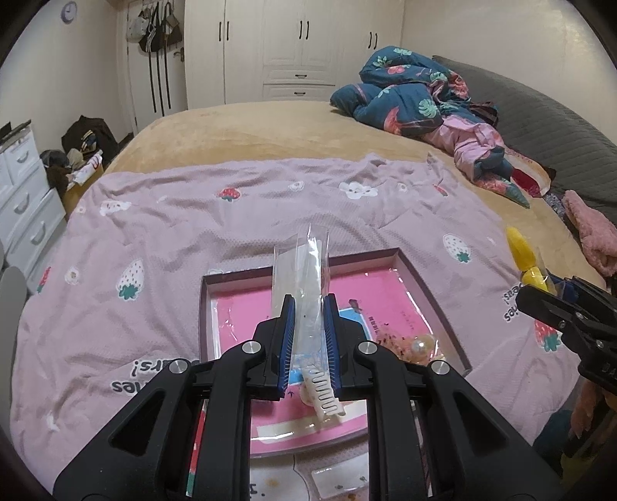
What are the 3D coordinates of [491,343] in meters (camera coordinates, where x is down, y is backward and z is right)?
(0.156, -0.270, 0.291)

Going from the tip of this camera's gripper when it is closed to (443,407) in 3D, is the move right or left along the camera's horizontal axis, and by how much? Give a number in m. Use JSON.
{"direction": "right", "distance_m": 0.038}

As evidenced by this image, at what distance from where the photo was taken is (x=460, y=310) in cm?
31.5

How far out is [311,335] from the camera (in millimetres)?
127

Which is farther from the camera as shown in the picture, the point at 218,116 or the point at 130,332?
the point at 218,116

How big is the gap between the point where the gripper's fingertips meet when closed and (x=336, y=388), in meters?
0.066

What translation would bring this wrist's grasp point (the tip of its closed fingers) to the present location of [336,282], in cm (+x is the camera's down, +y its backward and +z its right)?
(2.1, -22.2, 4.2)

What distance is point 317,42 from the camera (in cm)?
179.5

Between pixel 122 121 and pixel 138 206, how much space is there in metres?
2.975

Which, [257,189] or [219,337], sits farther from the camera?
[257,189]

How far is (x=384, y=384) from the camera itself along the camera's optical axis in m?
0.061

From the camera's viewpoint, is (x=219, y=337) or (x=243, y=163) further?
(x=243, y=163)

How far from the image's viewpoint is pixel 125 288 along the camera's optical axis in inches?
11.18

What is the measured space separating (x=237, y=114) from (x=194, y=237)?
3.293 feet

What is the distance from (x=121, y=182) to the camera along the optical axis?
1.577ft

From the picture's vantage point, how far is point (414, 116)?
0.919 m

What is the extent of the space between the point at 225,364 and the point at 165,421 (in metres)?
0.030

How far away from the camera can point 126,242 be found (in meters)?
0.349

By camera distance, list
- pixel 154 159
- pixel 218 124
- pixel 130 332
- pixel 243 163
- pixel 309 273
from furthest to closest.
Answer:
pixel 218 124 > pixel 154 159 > pixel 243 163 > pixel 130 332 > pixel 309 273

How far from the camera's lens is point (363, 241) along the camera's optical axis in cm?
41.3

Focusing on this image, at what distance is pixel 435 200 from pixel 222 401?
60.1 cm

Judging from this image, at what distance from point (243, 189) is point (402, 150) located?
67.5 cm

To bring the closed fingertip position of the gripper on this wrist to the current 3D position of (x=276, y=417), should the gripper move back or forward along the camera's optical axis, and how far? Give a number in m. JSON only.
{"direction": "forward", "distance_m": 0.077}

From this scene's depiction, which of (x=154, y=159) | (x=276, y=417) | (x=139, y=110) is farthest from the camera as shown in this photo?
(x=139, y=110)

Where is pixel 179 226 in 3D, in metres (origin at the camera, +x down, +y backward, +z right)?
(-0.036, -0.393, -0.238)

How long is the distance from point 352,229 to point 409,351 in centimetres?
24.1

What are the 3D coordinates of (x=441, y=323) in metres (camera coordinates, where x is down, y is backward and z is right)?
(0.109, -0.280, 0.186)
